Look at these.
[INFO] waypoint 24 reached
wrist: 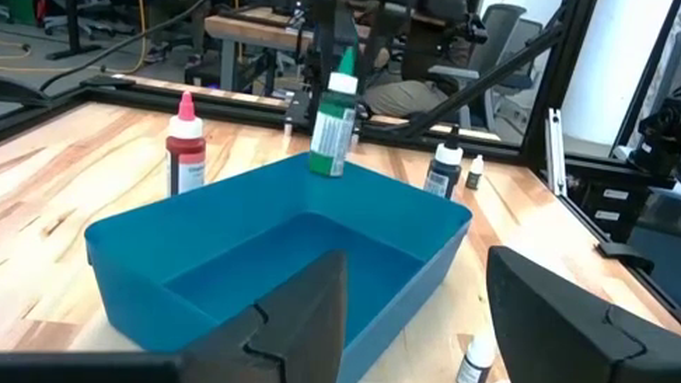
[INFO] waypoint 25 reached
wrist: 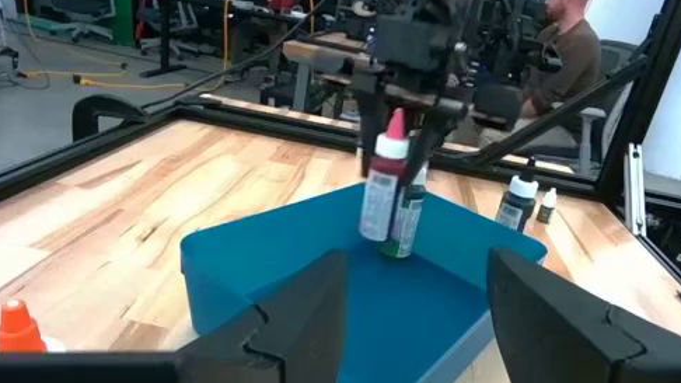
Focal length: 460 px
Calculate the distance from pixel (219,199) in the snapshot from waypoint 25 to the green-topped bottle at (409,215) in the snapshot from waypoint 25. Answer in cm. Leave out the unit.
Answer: 22.5
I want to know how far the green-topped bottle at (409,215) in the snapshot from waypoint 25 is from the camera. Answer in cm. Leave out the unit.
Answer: 44.2
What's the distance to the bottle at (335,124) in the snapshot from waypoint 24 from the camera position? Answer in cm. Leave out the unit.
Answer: 41.8
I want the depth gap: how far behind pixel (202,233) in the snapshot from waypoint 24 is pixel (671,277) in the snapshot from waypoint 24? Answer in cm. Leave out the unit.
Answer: 73.5
